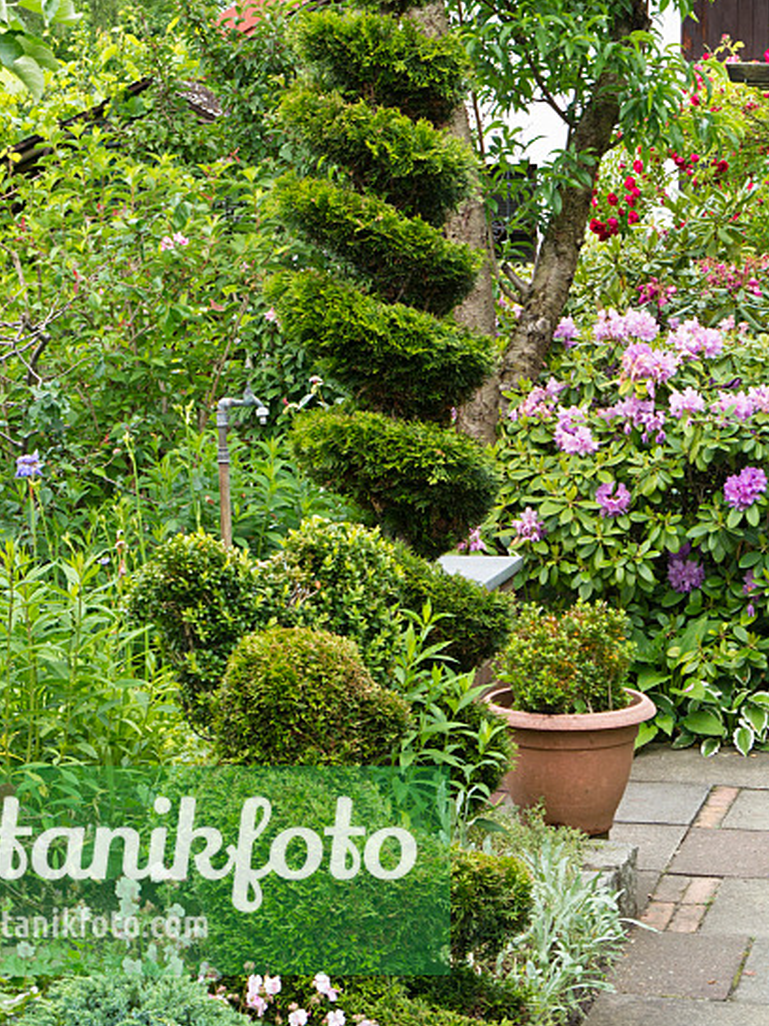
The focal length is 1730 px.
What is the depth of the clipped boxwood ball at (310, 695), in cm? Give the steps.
Opposite edges: (212, 707), (406, 707)
True span ≈ 37.0 cm
Span in the image = 406 - 212 = 194 px
Distance = focal length * true span / span in the image = 1730 * 37.0 / 194 = 329.9 cm
